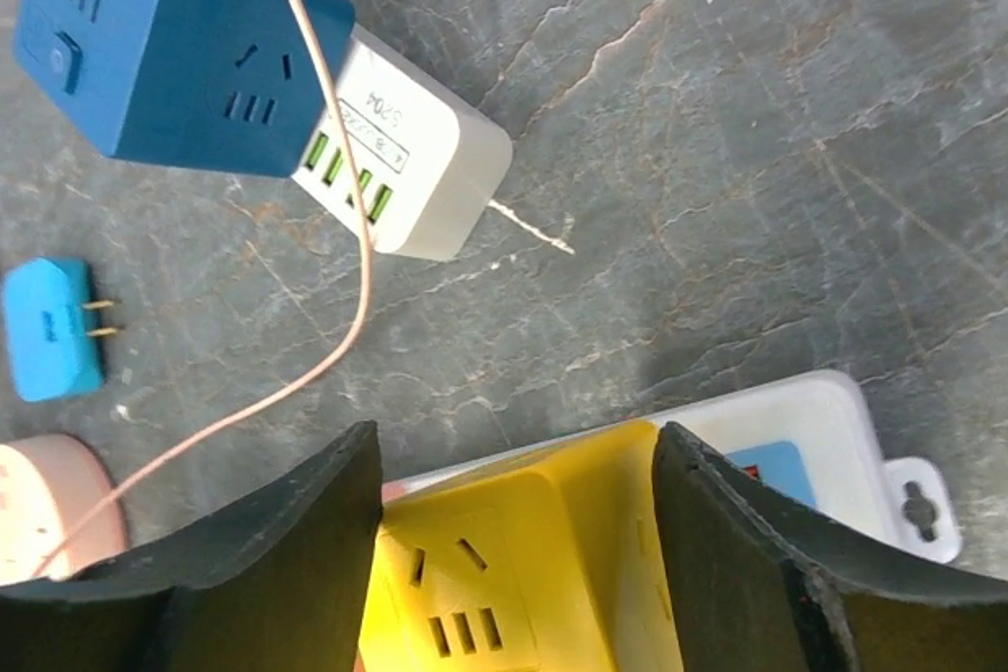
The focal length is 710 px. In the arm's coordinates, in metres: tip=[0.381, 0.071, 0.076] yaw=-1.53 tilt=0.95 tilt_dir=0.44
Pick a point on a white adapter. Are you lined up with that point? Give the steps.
White adapter: pixel (434, 154)
Where the gripper would land, going straight down: (630, 403)
Gap right in the image: about -0.048 m
Gap up in the image: about 0.072 m
Image right, in the arm's axes = (cos(yaw), sin(yaw)) = (cos(-1.53), sin(-1.53)) = (0.041, -0.999)
Image up, in the arm's axes = (-sin(yaw), cos(yaw)) = (0.999, 0.041)
Move = gap right * image right + gap up * image up = -0.048 * (0.041, -0.999) + 0.072 * (0.999, 0.041) = (0.070, 0.051) m
New position = tip + move = (0.381, 0.071) + (0.070, 0.051) = (0.451, 0.122) m
Distance to move = sqrt(0.070^2 + 0.051^2) = 0.087 m
Lined up (within 0.02 m)? 0.087 >= 0.02, so no
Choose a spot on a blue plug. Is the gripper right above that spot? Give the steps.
Blue plug: pixel (51, 309)
Where the gripper would land, going straight down: (630, 403)
Gap right in the image: about -0.274 m
Gap up in the image: about 0.030 m
Image right, in the arm's axes = (cos(yaw), sin(yaw)) = (cos(-1.53), sin(-1.53)) = (0.041, -0.999)
Image up, in the arm's axes = (-sin(yaw), cos(yaw)) = (0.999, 0.041)
Move = gap right * image right + gap up * image up = -0.274 * (0.041, -0.999) + 0.030 * (0.999, 0.041) = (0.019, 0.275) m
New position = tip + move = (0.381, 0.071) + (0.019, 0.275) = (0.400, 0.346) m
Distance to move = sqrt(0.019^2 + 0.275^2) = 0.276 m
Lined up (within 0.02 m)? 0.276 >= 0.02, so no
